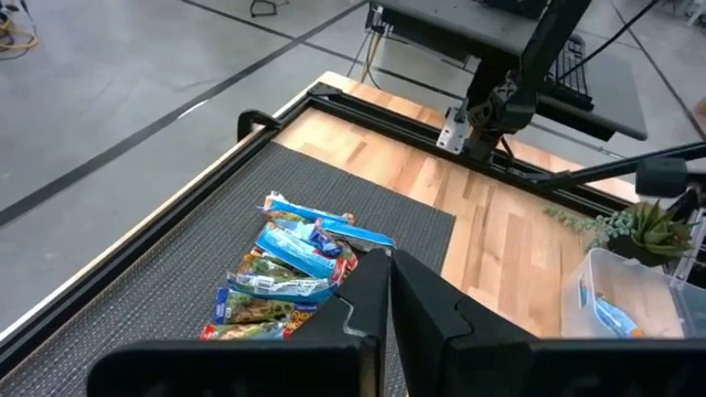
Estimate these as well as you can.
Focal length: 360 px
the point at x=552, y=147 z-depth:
2.43m
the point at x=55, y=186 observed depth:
1.51m
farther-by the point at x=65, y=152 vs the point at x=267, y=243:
1.20m
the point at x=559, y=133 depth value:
2.58m
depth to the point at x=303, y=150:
0.65m
